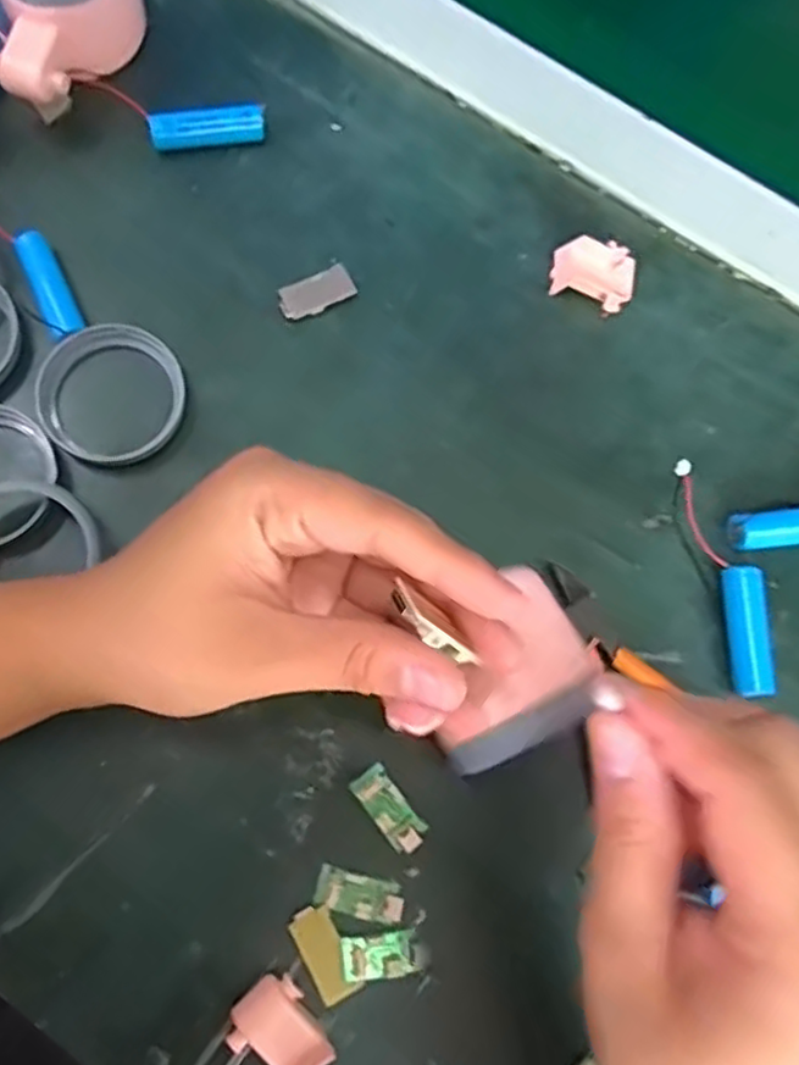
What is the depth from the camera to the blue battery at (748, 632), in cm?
30.7
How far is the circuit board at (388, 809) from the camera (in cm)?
29.5
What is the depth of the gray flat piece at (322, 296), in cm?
33.7
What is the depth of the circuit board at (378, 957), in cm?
28.3
